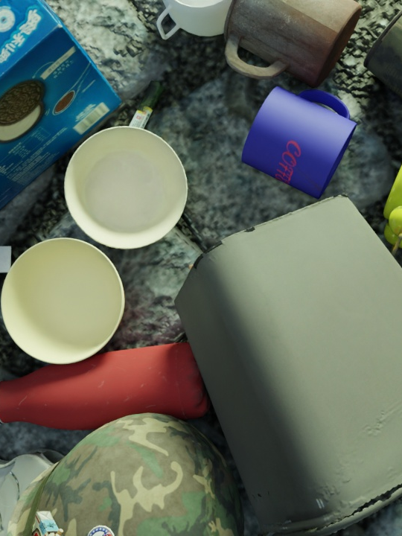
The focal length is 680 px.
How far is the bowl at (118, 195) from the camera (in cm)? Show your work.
Opposite edges: (64, 187), (188, 187)
Physical size ≈ 12.2 cm
Size in the image = 188 - 64 = 124 px
Depth = focal length × physical size / size in the image = 680 × 12.2 / 124 = 66.9 cm
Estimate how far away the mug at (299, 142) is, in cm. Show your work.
Opposite edges: (323, 91), (278, 180)
Physical size ≈ 9.7 cm
Size in the image = √((323 - 278)² + (180 - 91)²) = 100 px
Depth = focal length × physical size / size in the image = 680 × 9.7 / 100 = 66.0 cm
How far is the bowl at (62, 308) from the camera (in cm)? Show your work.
Opposite edges: (62, 238), (62, 364)
Physical size ≈ 12.5 cm
Size in the image = 364 - 238 = 126 px
Depth = focal length × physical size / size in the image = 680 × 12.5 / 126 = 67.5 cm
